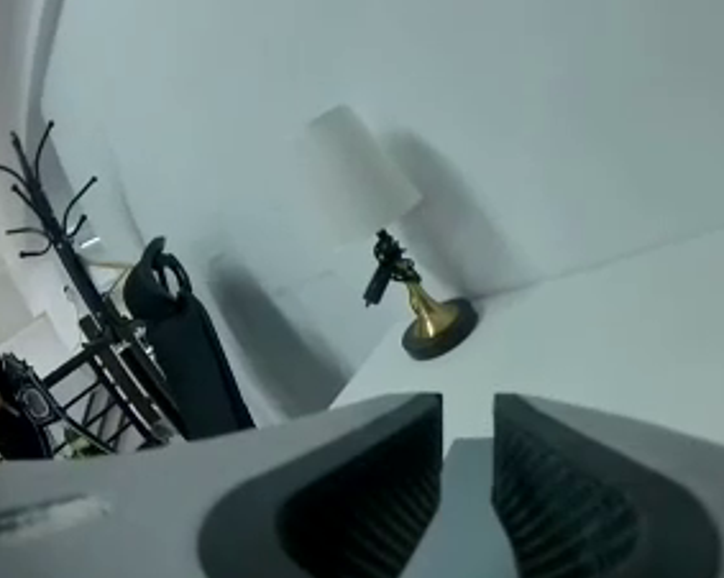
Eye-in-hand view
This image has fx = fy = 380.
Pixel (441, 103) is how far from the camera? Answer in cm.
52.2cm
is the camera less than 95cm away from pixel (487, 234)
Yep
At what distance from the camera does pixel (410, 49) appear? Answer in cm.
50.3cm
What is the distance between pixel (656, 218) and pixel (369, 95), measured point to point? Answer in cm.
48.9cm
